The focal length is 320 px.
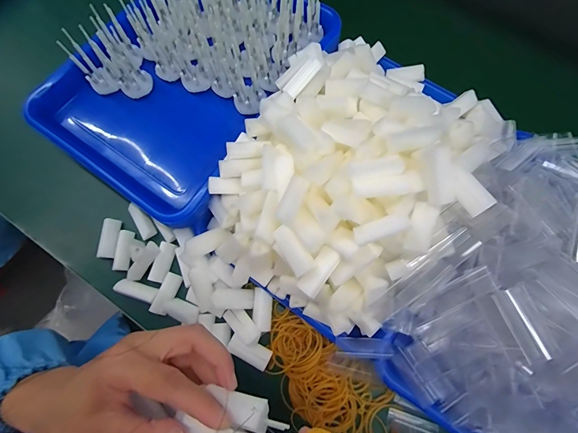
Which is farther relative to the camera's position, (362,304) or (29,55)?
(29,55)

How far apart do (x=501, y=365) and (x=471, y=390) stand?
0.04 m

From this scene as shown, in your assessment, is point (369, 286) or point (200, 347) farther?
point (369, 286)

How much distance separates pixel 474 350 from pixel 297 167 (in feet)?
0.73

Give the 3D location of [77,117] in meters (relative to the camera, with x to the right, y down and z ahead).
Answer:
(-0.269, -0.126, 0.403)

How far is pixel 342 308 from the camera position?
0.914 ft

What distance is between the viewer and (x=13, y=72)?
576mm

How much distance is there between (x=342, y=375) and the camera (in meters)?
0.33

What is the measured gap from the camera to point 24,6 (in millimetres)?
501

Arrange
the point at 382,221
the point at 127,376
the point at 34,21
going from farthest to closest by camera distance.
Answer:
the point at 34,21 → the point at 382,221 → the point at 127,376

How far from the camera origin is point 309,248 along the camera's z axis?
26.8 cm

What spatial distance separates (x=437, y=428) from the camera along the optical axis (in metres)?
0.32

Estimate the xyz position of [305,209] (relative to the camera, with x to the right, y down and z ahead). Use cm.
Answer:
(1.4, -0.6, 27.1)

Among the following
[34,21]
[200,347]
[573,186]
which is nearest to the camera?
[200,347]

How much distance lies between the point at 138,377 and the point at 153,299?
151 mm

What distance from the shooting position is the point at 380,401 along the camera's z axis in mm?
327

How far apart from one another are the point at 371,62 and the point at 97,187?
0.76 metres

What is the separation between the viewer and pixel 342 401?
31.5cm

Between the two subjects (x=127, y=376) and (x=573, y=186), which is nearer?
(x=127, y=376)

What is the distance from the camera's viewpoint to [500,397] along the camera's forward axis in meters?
0.27

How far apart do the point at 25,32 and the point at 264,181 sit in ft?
1.81

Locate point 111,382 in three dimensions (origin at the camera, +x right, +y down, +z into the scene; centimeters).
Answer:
(-11.4, 10.6, 20.2)

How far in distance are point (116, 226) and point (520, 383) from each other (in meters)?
0.43
